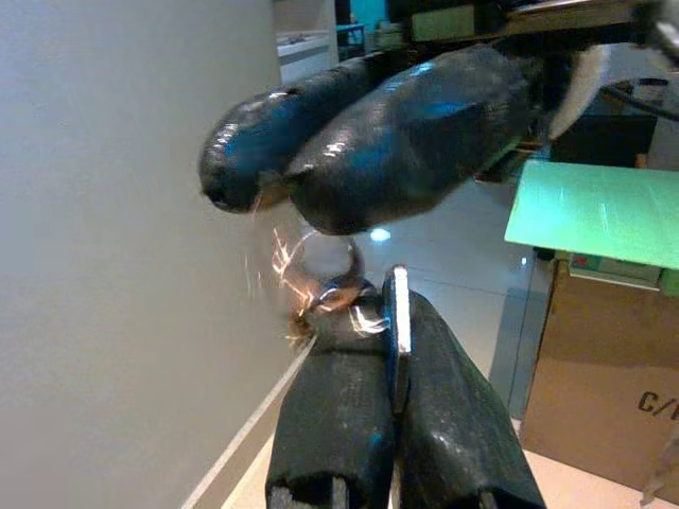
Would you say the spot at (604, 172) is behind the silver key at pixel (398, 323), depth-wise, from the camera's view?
Yes
